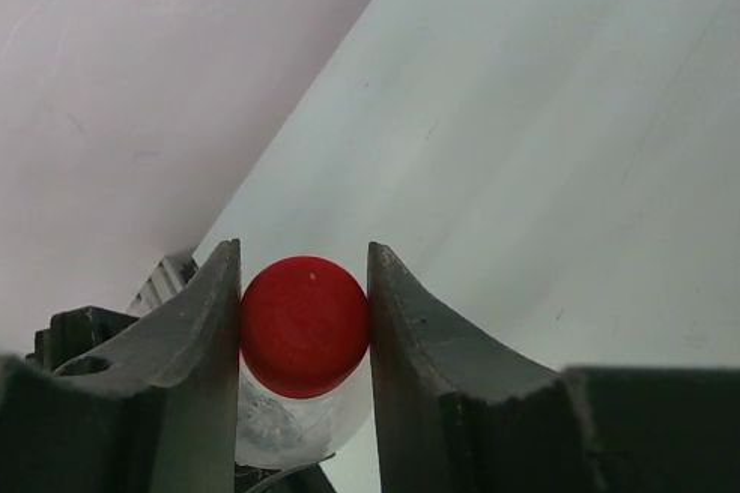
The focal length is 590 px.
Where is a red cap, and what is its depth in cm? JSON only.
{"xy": [303, 305], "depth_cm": 13.2}
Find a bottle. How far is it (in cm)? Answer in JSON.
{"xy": [303, 373], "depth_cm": 12.9}
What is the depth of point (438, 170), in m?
0.58
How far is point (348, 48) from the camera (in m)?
0.79
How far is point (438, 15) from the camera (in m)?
0.69
